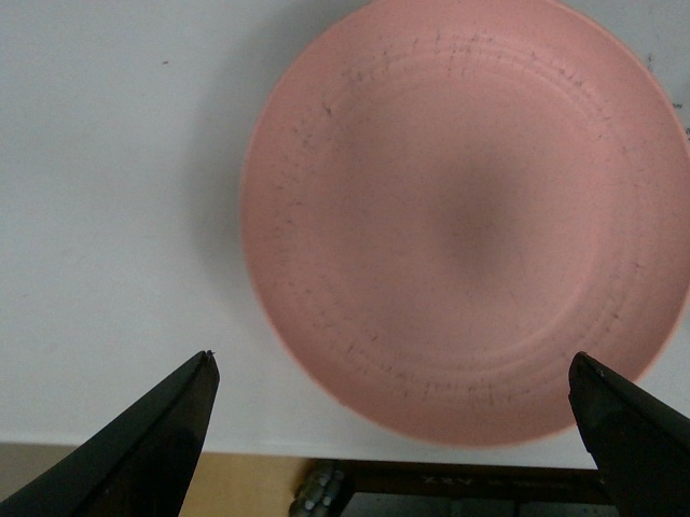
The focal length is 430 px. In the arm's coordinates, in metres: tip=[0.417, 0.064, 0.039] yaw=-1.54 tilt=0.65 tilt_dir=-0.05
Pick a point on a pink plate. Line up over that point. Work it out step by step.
Pink plate: at (466, 189)
Spot straight below the gripper: (343, 336)
Error right in the picture ~ 0.061 m
Error up in the picture ~ 0.076 m
Picture right, in the arm's axes = (cos(yaw), sin(yaw)) = (cos(-1.54), sin(-1.54)) = (0.031, -1.000)
Picture up, in the arm's axes = (-sin(yaw), cos(yaw)) = (1.000, 0.031)
Move = error right * picture right + error up * picture up = 0.061 * (0.031, -1.000) + 0.076 * (1.000, 0.031) = (0.078, -0.059) m
New position = tip + move = (0.417, 0.064) + (0.078, -0.059) = (0.495, 0.005) m
Length of the move = sqrt(0.078**2 + (-0.059)**2) = 0.098 m
Lined up before moving (within 0.02 m)? 0.098 >= 0.02, so no
